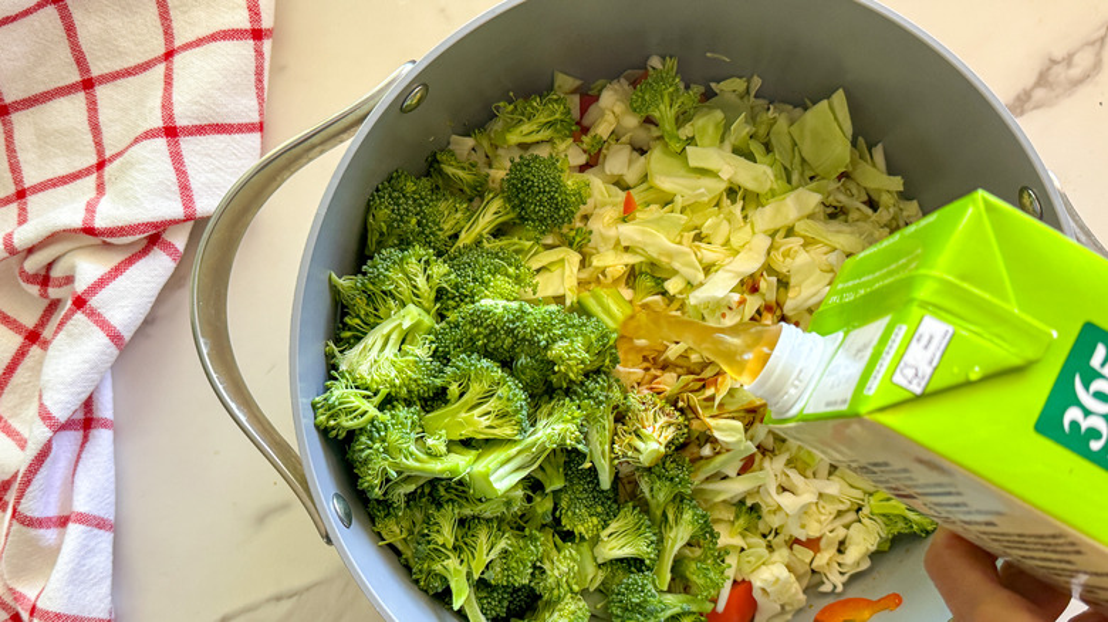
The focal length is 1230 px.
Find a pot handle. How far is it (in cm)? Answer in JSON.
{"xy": [220, 279], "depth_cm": 41.3}
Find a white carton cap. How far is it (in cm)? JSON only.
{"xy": [790, 371], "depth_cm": 33.1}
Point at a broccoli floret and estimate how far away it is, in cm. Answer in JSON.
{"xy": [529, 341], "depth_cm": 41.6}
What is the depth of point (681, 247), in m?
0.452
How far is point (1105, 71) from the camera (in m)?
0.509
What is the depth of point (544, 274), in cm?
45.8
